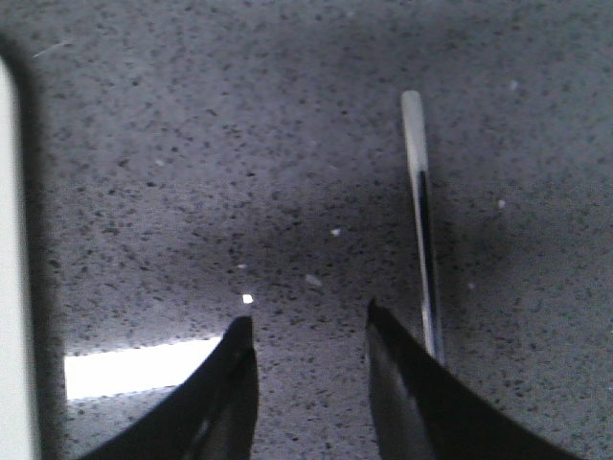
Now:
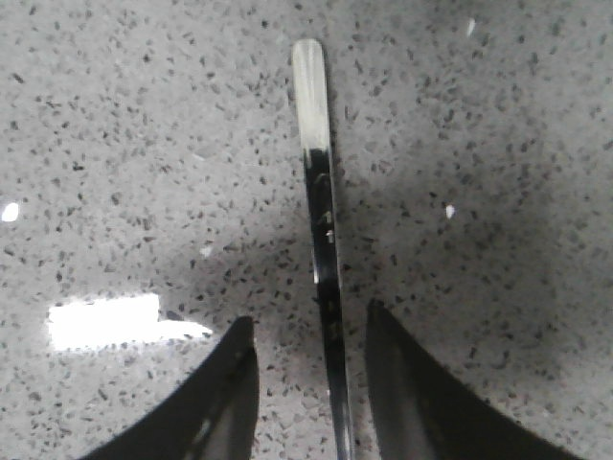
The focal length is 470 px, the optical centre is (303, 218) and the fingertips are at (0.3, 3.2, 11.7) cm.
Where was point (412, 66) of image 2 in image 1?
[477, 109]
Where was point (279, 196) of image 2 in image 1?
[387, 194]
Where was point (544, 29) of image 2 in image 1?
[558, 87]
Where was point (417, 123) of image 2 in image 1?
[480, 145]
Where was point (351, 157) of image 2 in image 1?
[437, 167]
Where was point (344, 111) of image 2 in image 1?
[432, 137]
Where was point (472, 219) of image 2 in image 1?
[517, 210]
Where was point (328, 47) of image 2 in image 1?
[422, 95]
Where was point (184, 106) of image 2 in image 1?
[326, 132]
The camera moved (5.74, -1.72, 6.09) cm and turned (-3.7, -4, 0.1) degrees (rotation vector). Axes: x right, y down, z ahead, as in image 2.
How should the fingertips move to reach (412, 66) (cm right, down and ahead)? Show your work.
In image 1: (477, 109)
Lens distortion: small
Corrected for the turn = (477, 109) rotated by (3.7, 4, -0.1) degrees = (519, 72)
Parallax in x = 519 − 412 = 107 px
Pixels from centre = 519 − 303 = 216 px
Depth = (focal length × move right − pixels from centre × move ahead) ÷ parallax = (470 × 5.74 − 216 × 6.09) ÷ 107 = (2697.8 − 1315.44) ÷ 107 = 1382.36 ÷ 107 = 12.9 cm
Right of the camera = (x − centre x) × depth ÷ focal length = (412 − 303) × 12.9 ÷ 470 = 3.0 cm
Down from the camera = (y − centre y) × depth ÷ focal length = (66 − 218) × 12.9 ÷ 470 = -4.2 cm
Offset = (right, down, depth) − fingertips = (3.0, -4.2, 12.9) − (0.3, 3.2, 11.7) = (2.7, -7.4, 1.2) cm
Would closing now pinch that exact spot? no
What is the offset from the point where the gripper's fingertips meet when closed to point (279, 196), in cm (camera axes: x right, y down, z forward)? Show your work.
In image 1: (387, 194)
Lens distortion: small
Corrected for the turn = (387, 194) rotated by (3.7, 4, -0.1) degrees = (422, 163)
Parallax in x = 422 − 279 = 143 px
Pixels from centre = 422 − 303 = 119 px
Depth = (focal length × move right − pixels from centre × move ahead) ÷ parallax = (470 × 5.74 − 119 × 6.09) ÷ 143 = (2697.8 − 724.71) ÷ 143 = 1973.09 ÷ 143 = 13.8 cm
Right of the camera = (x − centre x) × depth ÷ focal length = (279 − 303) × 13.8 ÷ 470 = -0.7 cm
Down from the camera = (y − centre y) × depth ÷ focal length = (196 − 218) × 13.8 ÷ 470 = -0.6 cm
Offset = (right, down, depth) − fingertips = (-0.7, -0.6, 13.8) − (0.3, 3.2, 11.7) = (-1.0, -3.8, 2.1) cm
Would closing now pinch that exact spot? no
